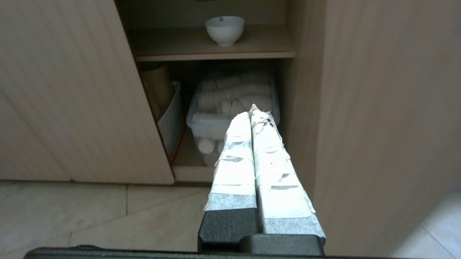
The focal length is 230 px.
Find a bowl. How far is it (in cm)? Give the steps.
Position in the image: (221, 30)
Endpoints: (207, 31), (242, 31)
Span in the image = 242 − 207 = 35 px
True span ≈ 10.1 cm
Depth = focal length × true span / span in the image = 230 × 10.1 / 35 = 66.4 cm
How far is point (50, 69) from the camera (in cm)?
58.5
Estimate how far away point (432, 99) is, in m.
0.189
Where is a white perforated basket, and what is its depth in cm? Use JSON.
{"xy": [170, 123], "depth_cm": 88.6}
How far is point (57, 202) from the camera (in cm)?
89.3
